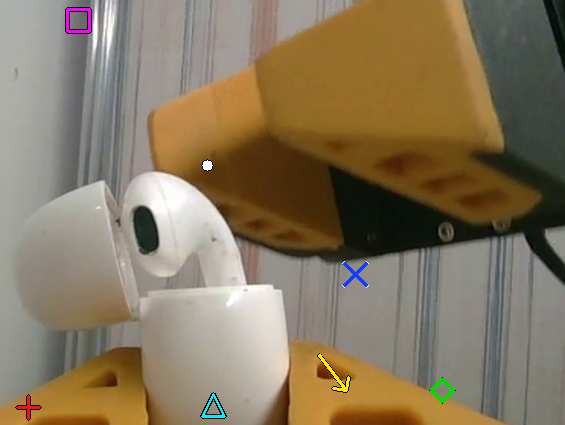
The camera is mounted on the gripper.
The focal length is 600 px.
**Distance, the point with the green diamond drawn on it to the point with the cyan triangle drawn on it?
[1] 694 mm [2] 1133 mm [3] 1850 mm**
1

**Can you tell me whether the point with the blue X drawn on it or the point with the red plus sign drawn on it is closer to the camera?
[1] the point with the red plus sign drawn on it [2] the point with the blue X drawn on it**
1

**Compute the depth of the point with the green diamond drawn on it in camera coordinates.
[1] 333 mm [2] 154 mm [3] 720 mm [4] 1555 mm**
3

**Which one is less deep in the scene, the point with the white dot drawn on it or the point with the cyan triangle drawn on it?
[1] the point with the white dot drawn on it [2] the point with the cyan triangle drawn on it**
2

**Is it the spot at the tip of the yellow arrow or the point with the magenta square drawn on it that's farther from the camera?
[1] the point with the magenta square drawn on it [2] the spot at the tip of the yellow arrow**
1

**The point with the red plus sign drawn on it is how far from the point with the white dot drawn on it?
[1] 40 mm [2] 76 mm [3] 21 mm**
2

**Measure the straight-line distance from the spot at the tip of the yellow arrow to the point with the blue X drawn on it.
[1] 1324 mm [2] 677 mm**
2

